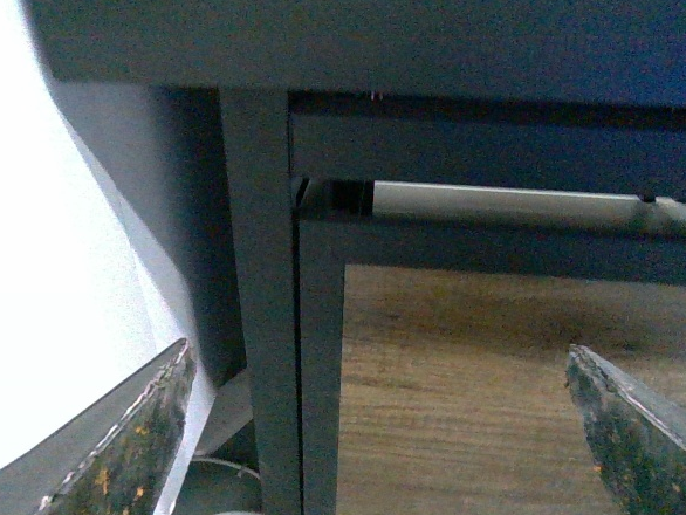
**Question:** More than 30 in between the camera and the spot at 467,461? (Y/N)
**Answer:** N

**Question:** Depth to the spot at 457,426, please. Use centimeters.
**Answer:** 33.9 cm

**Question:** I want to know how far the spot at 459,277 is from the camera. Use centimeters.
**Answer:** 26.3 cm

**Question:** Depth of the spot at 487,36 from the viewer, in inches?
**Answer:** 6.2 in

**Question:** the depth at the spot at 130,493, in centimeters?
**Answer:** 7.6 cm

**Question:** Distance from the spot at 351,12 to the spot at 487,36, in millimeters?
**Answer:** 46 mm

